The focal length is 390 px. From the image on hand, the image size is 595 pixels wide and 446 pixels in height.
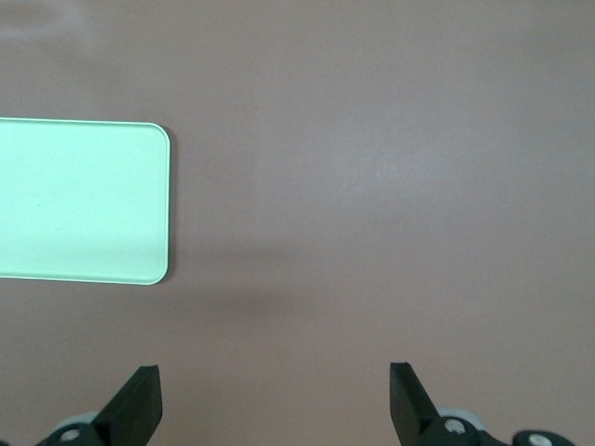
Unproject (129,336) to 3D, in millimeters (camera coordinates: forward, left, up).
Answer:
(666, 289, -195)

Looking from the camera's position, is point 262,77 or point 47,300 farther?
point 47,300

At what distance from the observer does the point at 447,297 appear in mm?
637

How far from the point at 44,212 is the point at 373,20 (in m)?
0.62

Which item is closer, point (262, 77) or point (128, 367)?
point (262, 77)

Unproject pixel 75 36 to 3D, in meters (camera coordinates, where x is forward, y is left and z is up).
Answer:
(0.634, 0.361, 0.302)

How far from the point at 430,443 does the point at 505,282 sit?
2.024ft

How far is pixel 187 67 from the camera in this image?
629 mm

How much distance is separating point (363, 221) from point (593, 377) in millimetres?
464

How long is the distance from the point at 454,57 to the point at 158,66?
472 mm

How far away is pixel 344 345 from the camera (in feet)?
2.13

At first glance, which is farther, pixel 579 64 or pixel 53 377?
pixel 53 377

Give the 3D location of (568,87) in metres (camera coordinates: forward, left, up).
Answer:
(0.605, -0.425, 0.214)

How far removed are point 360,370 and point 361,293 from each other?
0.13 m

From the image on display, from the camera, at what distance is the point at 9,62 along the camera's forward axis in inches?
25.25

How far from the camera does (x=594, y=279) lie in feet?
2.05

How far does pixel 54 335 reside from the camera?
2.203 feet

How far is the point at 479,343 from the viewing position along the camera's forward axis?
640 mm

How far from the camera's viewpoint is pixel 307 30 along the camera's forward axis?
2.024 ft

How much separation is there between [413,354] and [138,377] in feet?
1.94

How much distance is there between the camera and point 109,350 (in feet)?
2.19
